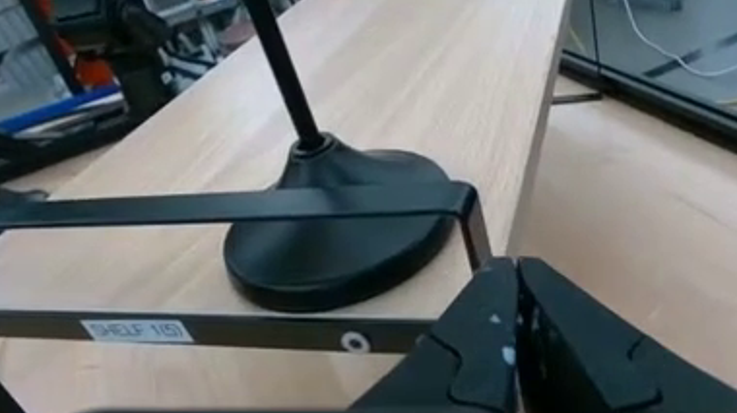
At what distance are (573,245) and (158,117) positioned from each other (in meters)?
0.245

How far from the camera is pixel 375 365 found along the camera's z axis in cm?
34.3

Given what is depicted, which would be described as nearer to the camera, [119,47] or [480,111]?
[480,111]

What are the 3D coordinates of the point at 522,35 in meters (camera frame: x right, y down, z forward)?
(0.073, -0.081, 0.286)

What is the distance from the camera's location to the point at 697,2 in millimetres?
2812

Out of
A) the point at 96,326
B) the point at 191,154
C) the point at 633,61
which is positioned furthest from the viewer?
the point at 633,61

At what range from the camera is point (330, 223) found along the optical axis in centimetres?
17.4

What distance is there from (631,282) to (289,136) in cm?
20.7

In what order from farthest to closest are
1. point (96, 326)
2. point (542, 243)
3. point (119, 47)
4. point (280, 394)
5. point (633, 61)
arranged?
point (633, 61) → point (119, 47) → point (542, 243) → point (280, 394) → point (96, 326)

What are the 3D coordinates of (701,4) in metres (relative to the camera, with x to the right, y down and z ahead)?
(1.598, -0.970, 2.777)

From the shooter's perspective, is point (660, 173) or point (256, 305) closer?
point (256, 305)

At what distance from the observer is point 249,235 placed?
0.599 ft

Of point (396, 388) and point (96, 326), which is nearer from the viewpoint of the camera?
point (396, 388)

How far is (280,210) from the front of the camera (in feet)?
0.485

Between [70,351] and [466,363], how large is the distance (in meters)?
0.426

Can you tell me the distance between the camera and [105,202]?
16.8cm

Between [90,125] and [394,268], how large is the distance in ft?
2.199

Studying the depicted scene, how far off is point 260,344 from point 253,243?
0.090ft

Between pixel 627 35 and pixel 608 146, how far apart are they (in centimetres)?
257.9

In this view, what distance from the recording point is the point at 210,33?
89.54 inches

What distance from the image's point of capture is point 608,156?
17.46 inches

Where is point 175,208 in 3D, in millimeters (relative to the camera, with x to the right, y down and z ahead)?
(-45, 0, 154)

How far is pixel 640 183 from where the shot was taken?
40.6cm
